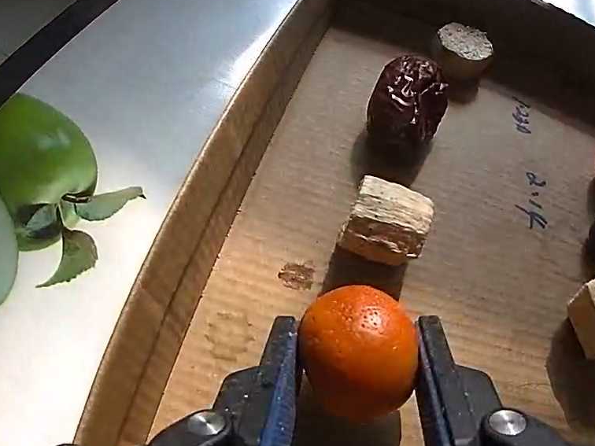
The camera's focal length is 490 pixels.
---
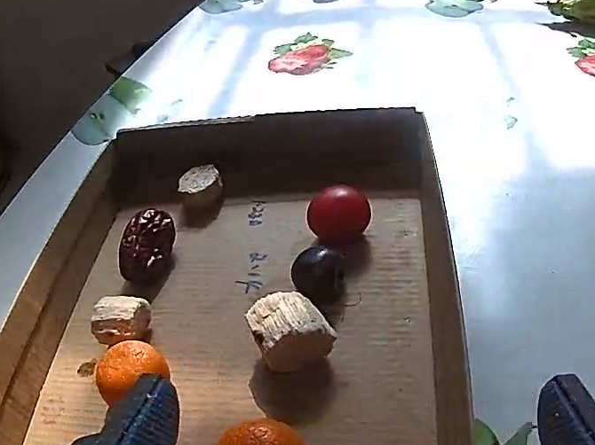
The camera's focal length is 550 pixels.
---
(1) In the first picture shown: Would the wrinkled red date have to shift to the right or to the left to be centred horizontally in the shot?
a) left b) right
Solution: a)
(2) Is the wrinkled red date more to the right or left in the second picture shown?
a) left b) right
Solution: a)
